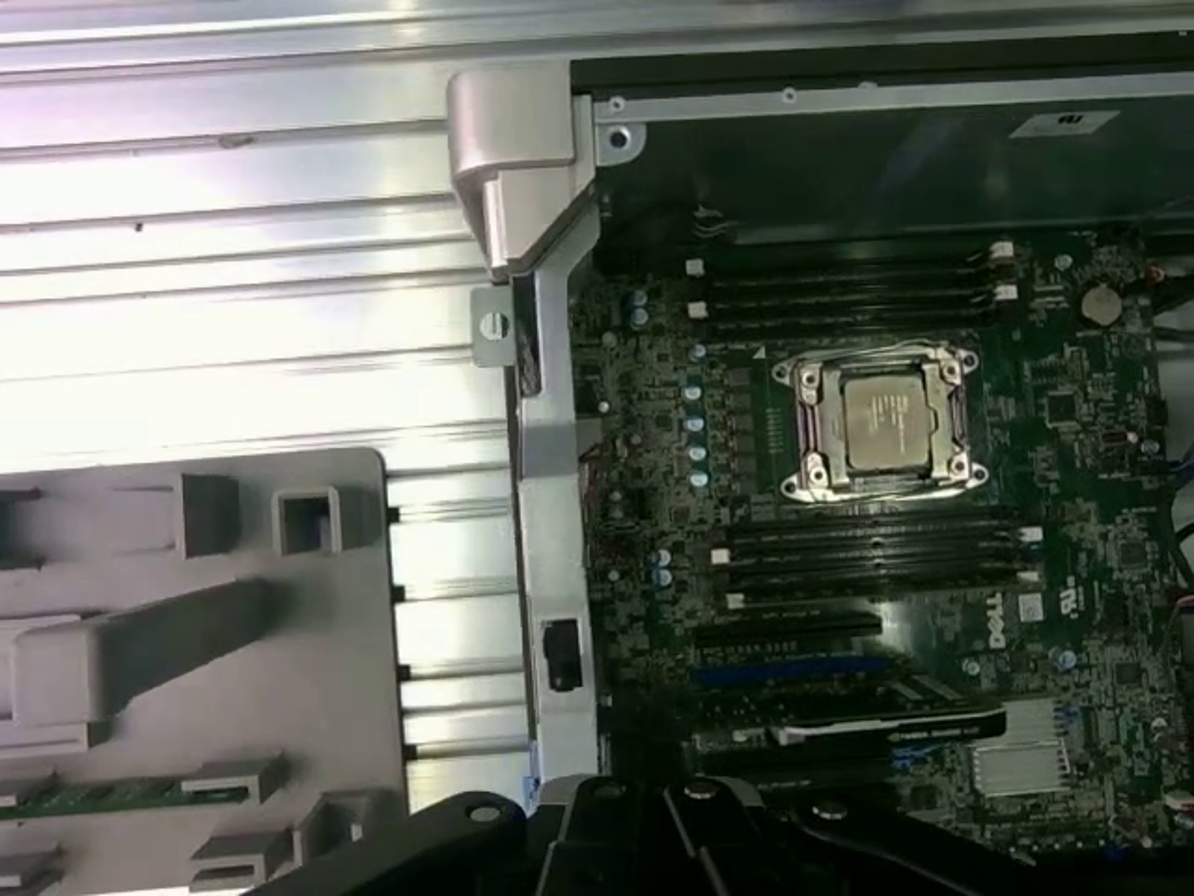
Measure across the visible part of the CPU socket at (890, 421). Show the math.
Actual size ≈ 8.3 cm
Opposite edges: (796, 428), (966, 416)
Size in the image = √((966 - 796)² + (428 - 416)²) = 170 px
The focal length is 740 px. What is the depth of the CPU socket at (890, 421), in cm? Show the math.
Depth = focal length · actual size / size in the image = 740 · 8.3 / 170 = 36.1 cm
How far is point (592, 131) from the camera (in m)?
0.21
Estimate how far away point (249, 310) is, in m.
0.37
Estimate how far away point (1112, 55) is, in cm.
21.3
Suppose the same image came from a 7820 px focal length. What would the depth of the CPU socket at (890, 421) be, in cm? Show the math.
Depth = focal length · actual size / size in the image = 7820 · 8.3 / 170 = 381.8 cm
